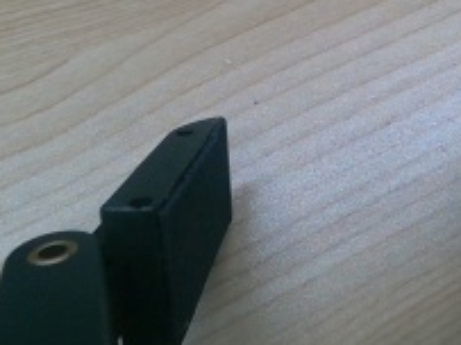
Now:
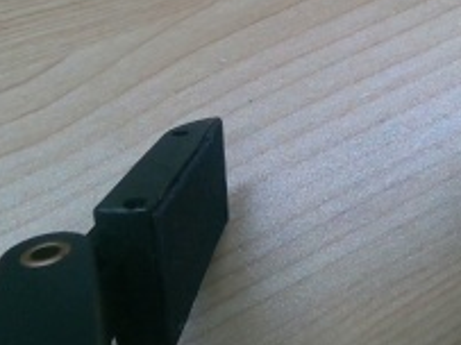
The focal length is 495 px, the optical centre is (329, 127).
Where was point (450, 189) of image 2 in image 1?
[455, 192]
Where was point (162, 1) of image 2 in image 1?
[167, 2]
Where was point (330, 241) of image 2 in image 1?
[335, 244]
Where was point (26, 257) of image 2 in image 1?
[33, 255]
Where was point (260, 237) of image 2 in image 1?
[264, 239]
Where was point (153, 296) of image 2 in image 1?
[160, 297]
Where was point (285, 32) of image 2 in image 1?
[290, 34]
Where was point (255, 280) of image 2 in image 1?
[260, 282]
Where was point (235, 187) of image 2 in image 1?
[239, 189]
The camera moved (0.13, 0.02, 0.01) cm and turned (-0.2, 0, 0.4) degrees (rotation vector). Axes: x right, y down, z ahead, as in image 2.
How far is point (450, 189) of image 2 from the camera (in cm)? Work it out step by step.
In image 1: (455, 192)
Lens distortion: small
Corrected for the turn = (455, 192) rotated by (0.2, 0, -0.4) degrees = (455, 189)
Parallax in x = 455 - 450 = 5 px, too small to triangulate
Depth: about 11.1 cm
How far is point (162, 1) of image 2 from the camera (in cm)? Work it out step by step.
In image 1: (167, 2)
Lens distortion: small
Corrected for the turn = (167, 2) rotated by (0.2, 0, -0.4) degrees = (166, 1)
Parallax in x = 166 - 162 = 4 px, too small to triangulate
Depth: about 13.7 cm
